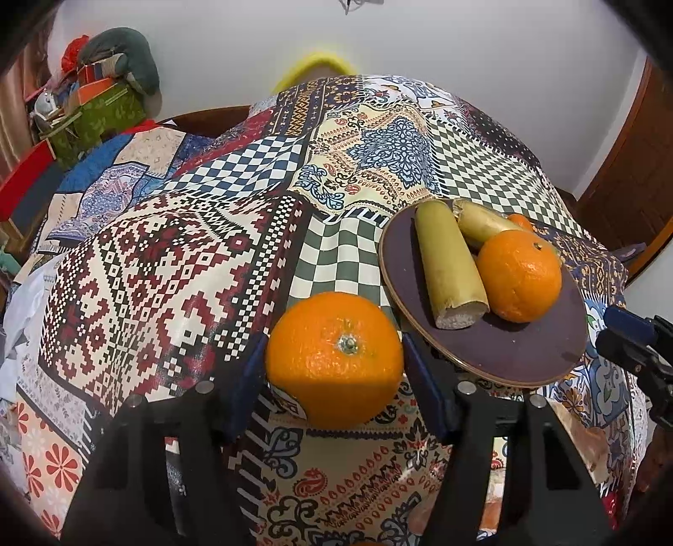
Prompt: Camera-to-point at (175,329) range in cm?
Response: ~11.3 cm

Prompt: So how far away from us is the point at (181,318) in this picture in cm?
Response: ~11.7 cm

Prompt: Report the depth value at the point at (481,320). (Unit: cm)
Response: ~15.5 cm

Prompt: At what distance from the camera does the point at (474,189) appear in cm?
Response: ~26.8 cm

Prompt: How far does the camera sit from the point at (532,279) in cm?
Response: ~12.4 cm

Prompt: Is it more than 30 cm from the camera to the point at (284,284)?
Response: no

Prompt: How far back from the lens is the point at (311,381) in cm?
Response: ~8.4 cm

